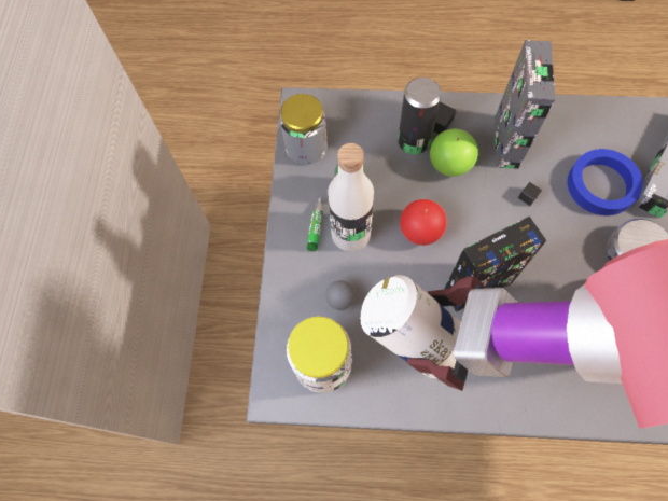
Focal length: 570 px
Give me the range from the camera to the can near (418, 114). Measure in mm. Return JSON. Answer: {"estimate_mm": 825}
Work out how far the can near (418, 114) is from the cube near (529, 193). Measure in mm. Return JSON. Answer: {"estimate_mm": 212}
Quick one: depth of the cube near (529, 193) in mm? Return JSON. Answer: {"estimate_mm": 873}
depth check: the point at (392, 344) vs the point at (333, 112), which is farther
Return JSON. Answer: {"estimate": "point at (333, 112)"}
